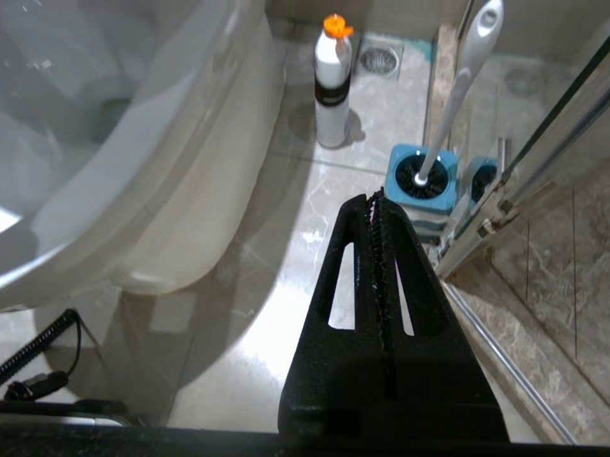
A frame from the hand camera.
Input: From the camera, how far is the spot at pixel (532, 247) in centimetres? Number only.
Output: 66.8
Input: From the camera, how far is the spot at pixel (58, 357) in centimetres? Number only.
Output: 65.8
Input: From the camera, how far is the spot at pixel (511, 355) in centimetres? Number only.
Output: 57.8
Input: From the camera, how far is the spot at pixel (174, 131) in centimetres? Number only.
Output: 36.5
